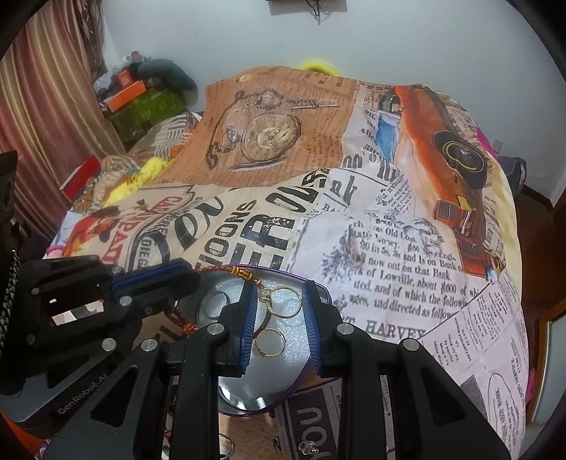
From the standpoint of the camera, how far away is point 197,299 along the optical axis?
0.474ft

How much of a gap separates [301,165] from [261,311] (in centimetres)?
26.9

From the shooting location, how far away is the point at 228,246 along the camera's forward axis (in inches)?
7.21

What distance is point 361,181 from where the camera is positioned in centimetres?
26.4

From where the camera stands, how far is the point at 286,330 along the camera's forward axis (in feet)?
0.41

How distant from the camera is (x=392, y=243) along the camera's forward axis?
0.16 meters

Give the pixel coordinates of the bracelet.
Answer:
[243, 273]

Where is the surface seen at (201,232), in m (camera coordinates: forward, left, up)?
(0.239, 0.084, 0.002)

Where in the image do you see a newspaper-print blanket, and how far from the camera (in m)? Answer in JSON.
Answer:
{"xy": [388, 248], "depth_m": 0.160}

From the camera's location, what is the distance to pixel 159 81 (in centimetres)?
105.7

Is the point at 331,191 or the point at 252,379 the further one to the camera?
the point at 331,191

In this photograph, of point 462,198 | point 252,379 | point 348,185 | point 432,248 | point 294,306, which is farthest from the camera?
point 462,198

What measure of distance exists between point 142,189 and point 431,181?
0.59 metres

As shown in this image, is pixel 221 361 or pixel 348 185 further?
pixel 348 185

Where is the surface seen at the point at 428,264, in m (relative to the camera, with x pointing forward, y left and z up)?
(0.144, -0.124, -0.025)

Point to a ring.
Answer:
(226, 444)

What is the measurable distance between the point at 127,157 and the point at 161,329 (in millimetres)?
931

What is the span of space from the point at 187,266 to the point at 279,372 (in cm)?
8.3

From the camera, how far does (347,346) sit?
7.0cm

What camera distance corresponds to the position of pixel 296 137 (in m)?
0.38
